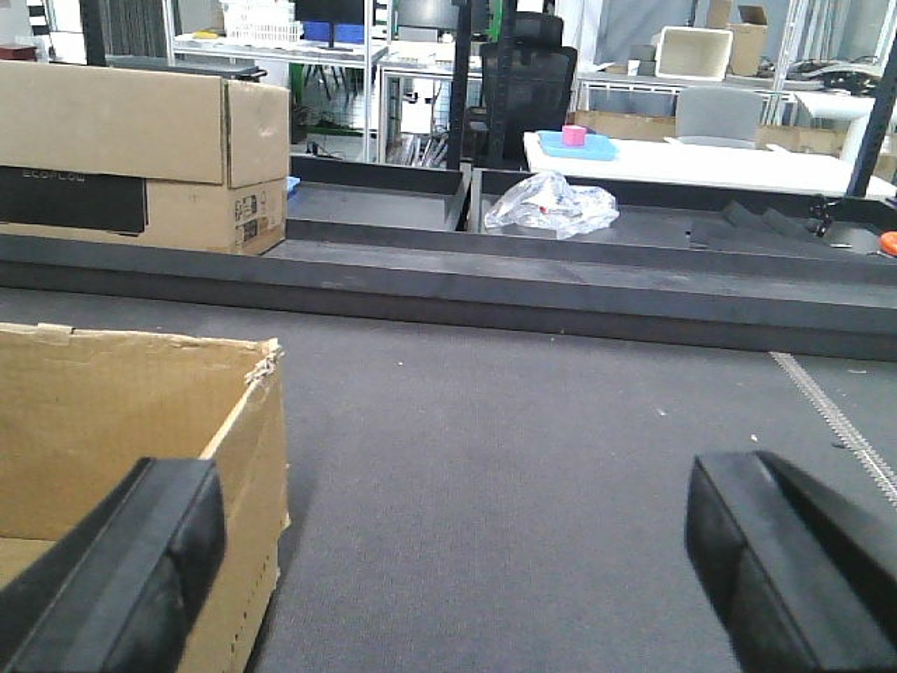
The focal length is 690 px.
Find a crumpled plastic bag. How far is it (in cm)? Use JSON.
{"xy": [554, 206], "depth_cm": 162.8}
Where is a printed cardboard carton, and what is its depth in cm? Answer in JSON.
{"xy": [142, 156], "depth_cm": 89.4}
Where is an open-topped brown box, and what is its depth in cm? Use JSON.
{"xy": [142, 407], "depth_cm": 48.2}
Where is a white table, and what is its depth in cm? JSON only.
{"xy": [729, 160], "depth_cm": 231.8}
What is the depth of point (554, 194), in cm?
166.9
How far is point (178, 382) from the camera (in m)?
0.47
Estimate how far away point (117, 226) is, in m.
0.95
